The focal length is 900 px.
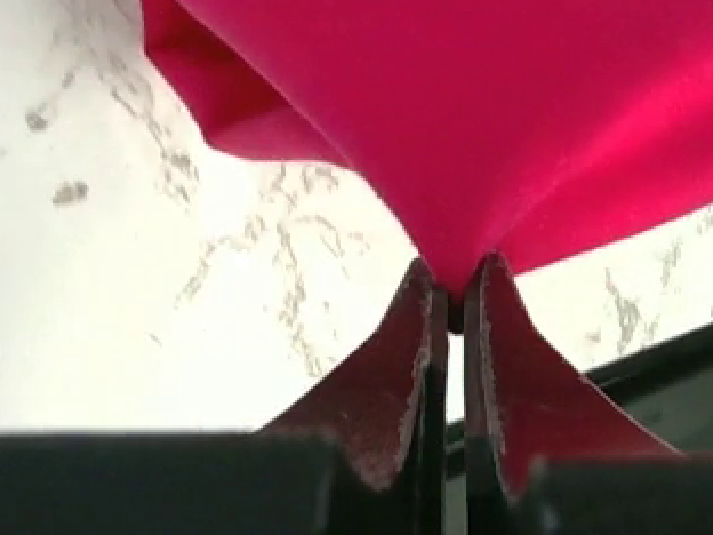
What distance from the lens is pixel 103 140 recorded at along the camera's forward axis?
0.954 feet

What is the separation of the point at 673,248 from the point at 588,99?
288 mm

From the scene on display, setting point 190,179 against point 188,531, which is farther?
point 190,179

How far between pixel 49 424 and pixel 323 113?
197mm

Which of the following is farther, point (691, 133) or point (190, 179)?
point (190, 179)

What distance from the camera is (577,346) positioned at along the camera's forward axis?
0.423 metres

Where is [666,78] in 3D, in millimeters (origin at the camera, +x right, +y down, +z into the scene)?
(63, -38, 173)

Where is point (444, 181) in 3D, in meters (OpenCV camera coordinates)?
(0.014, -0.014, 0.145)

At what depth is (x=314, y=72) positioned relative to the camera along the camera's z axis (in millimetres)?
183

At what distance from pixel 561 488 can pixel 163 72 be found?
0.264 meters

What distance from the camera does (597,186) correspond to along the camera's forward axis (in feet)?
0.572

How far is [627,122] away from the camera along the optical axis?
0.169m

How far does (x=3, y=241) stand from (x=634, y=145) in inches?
7.92

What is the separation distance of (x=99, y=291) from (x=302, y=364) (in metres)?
0.085

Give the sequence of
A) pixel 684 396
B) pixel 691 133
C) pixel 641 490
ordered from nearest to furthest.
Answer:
pixel 641 490, pixel 691 133, pixel 684 396

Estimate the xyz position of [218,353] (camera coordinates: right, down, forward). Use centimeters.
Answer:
(-4.9, 3.0, 34.0)

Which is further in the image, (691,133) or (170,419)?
(170,419)

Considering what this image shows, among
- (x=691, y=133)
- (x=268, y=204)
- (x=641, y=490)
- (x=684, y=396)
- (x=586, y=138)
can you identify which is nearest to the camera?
(x=641, y=490)

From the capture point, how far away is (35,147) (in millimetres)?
283

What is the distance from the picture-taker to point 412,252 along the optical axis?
14.22 inches

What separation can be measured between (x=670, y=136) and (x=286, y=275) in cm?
18.4

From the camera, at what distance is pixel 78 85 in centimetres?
28.1

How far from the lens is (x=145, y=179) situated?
0.989 feet
